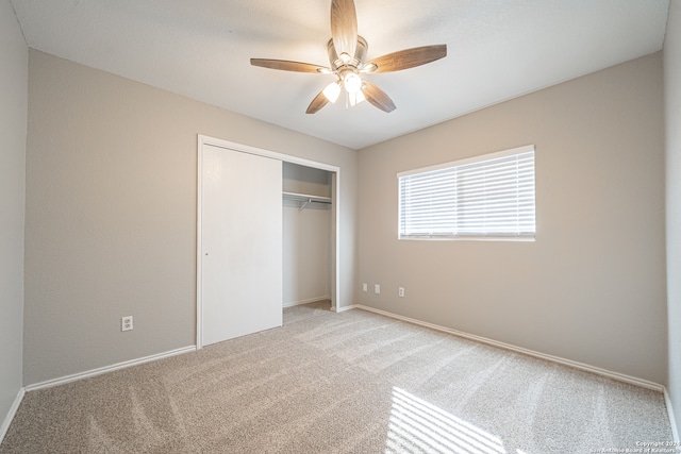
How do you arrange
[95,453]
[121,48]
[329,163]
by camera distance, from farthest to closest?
1. [329,163]
2. [121,48]
3. [95,453]

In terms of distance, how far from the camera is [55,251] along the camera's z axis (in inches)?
78.2

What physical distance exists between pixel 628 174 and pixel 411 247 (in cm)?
202

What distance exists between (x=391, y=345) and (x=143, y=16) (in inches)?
126

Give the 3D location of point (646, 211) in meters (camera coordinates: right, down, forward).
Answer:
(2.21, -0.12, 1.97)

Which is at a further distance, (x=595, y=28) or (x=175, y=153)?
(x=175, y=153)

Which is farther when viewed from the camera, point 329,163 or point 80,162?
point 329,163

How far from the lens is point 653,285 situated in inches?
76.2

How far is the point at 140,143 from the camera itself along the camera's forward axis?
93.0 inches

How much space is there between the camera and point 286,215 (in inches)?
163

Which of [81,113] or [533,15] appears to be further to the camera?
[81,113]

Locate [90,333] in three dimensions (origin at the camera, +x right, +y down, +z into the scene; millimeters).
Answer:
(-1933, 824, 2105)

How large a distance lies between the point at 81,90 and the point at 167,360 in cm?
229

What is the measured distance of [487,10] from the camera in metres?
1.62

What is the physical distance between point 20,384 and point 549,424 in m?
3.35

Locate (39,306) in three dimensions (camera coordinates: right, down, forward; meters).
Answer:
(-2.13, 0.56, 1.92)

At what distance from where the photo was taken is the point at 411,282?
3.47m

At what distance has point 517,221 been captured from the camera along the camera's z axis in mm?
2609

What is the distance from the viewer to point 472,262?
9.51 ft

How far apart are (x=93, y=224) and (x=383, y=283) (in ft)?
10.4

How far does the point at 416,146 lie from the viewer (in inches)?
136

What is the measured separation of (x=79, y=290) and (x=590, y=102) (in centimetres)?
429

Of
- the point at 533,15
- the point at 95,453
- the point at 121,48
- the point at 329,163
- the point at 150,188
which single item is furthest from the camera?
the point at 329,163
